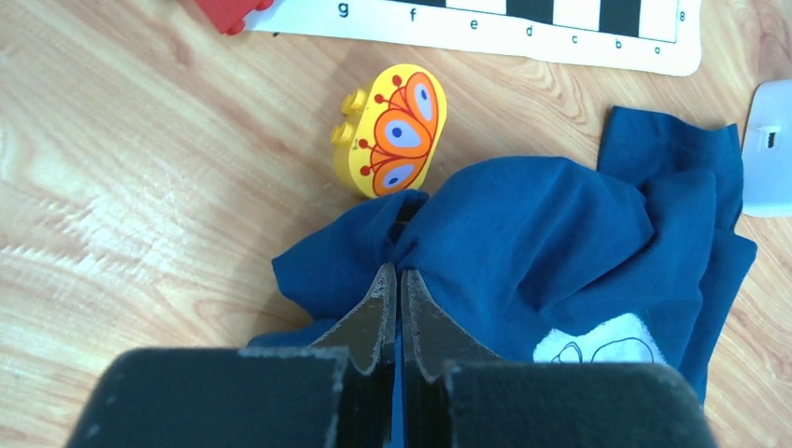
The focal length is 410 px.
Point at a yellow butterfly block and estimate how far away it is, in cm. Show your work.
Position in the image: (386, 137)
Opposite edges: (364, 195), (410, 64)
Apparent span = sqrt((410 - 364)^2 + (195 - 64)^2) = 139 px
Real span ≈ 6.2 cm
Distance from the camera = focal length * real span / apparent span = 410 * 6.2 / 139 = 18.3 cm
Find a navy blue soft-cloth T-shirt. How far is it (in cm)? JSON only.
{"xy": [581, 261], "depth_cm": 22.9}
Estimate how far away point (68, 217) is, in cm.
16.6
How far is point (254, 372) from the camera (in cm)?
3.3
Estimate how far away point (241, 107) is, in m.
0.18
